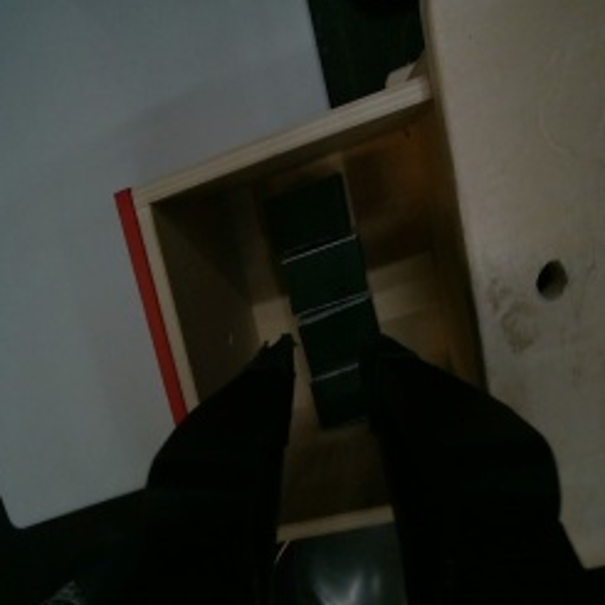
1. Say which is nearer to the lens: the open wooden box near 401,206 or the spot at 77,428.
the open wooden box near 401,206
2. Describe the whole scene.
An open wooden box with a red strip along one side holds a row of dark, block-like items, and two black gripper fingers extend over it. A pale flat surface lies to the left, and a light wooden panel with a round hole is on the right. The lighting is dim.
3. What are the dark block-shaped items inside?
They are inside an open wooden box.
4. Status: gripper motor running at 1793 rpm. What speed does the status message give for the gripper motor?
The gripper motor is running at 1793 rpm.
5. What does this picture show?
It shows a dim view from above of two black gripper fingers reaching into an open wooden box that holds a row of dark blocks.
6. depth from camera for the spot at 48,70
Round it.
20 centimetres
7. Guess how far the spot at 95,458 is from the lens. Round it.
24 centimetres
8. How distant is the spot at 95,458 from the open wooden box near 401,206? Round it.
21 centimetres
